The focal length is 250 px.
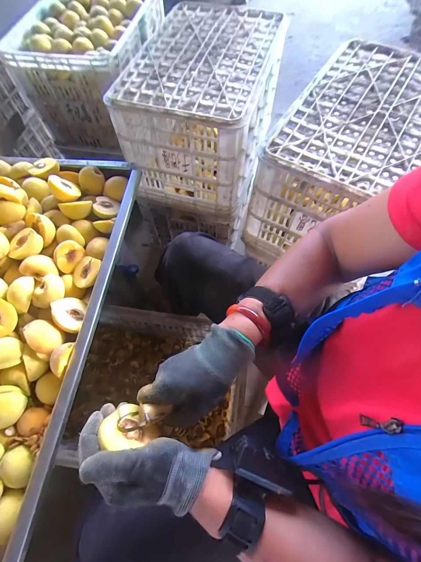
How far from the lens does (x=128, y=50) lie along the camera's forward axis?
0.776 meters

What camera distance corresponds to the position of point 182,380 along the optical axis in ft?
0.844

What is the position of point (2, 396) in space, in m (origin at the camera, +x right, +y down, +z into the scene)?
(-0.328, 0.183, 0.369)

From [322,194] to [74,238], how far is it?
504mm

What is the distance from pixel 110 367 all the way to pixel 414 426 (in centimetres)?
70.5

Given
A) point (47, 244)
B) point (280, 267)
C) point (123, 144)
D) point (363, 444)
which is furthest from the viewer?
point (123, 144)

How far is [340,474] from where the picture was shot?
0.215 meters

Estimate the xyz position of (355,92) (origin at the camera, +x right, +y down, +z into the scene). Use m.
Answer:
(0.313, -0.405, 0.587)

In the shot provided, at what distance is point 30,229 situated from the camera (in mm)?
497

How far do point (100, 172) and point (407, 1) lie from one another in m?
2.281

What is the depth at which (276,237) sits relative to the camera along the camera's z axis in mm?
661

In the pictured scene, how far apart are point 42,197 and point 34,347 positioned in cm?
37.3

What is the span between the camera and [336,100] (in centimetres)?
57.9

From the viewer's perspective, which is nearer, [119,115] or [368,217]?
[368,217]

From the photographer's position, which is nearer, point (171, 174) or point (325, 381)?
point (325, 381)

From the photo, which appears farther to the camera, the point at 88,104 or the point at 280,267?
the point at 88,104

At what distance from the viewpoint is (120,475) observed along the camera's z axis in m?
0.202

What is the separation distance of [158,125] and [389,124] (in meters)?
0.490

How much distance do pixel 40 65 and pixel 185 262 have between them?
0.762m

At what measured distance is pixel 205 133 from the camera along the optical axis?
583mm

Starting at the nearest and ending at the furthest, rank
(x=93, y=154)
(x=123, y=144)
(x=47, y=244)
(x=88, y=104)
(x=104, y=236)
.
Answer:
(x=47, y=244)
(x=104, y=236)
(x=123, y=144)
(x=88, y=104)
(x=93, y=154)

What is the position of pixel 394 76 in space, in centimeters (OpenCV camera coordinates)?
(40.4, -44.6, 60.3)

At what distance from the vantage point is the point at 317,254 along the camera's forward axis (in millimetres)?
322
